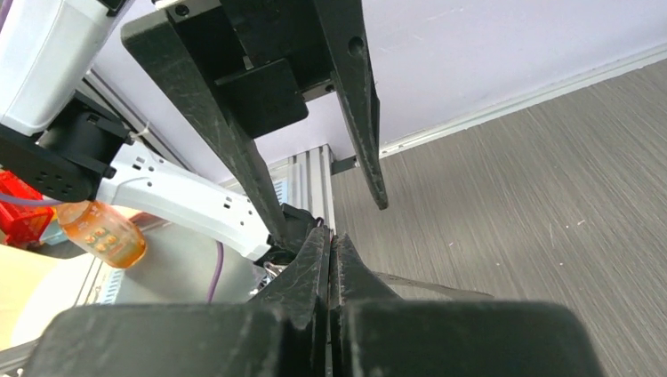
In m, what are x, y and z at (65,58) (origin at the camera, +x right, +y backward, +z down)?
(-0.205, -0.295, -0.099)

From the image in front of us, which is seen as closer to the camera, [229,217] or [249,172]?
[249,172]

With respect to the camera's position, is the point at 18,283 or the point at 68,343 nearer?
the point at 68,343

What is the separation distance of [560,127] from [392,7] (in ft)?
1.067

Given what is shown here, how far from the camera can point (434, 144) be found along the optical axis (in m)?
0.683

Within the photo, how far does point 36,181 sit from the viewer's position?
0.382 metres

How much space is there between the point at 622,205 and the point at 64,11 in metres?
0.611

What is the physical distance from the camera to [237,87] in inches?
8.06

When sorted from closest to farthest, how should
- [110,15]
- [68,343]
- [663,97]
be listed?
[68,343]
[110,15]
[663,97]

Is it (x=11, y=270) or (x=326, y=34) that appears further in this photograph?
(x=11, y=270)

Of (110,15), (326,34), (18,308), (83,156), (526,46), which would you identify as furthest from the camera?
(18,308)

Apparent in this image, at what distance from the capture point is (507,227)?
52.5 cm

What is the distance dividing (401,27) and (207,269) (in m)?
0.539

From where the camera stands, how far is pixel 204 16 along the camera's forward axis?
7.05 inches

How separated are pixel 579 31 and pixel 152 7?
69.9 centimetres

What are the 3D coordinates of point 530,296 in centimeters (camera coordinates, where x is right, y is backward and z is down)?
(23.8, -45.6, 13.0)

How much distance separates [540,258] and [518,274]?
3.5 cm

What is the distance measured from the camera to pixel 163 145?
753 millimetres

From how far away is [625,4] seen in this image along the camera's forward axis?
625 millimetres

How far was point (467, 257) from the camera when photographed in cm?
52.0

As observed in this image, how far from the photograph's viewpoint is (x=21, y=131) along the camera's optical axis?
34.6 centimetres

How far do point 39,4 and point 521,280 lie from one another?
0.538 m

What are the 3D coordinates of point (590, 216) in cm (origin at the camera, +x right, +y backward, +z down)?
(33.3, -48.9, 3.6)
